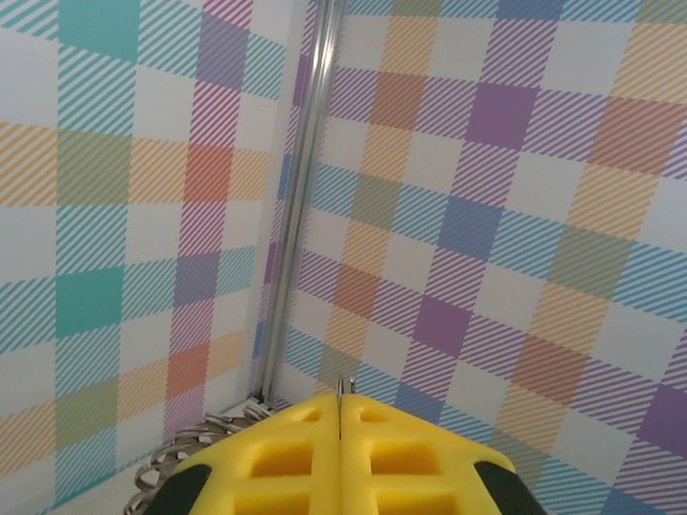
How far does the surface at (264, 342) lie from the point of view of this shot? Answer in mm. roughly 920 millimeters
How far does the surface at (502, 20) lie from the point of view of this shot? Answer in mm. roughly 607 millimeters
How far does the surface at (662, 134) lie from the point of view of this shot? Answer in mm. roughly 528 millimeters
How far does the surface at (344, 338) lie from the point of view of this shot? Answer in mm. roughly 844 millimeters
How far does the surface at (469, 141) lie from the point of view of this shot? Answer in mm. roughly 658 millimeters
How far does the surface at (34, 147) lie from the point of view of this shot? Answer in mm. roughly 450 millimeters
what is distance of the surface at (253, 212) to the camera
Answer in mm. roughly 770 millimeters
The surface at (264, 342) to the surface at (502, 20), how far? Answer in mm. roughly 734 millimeters
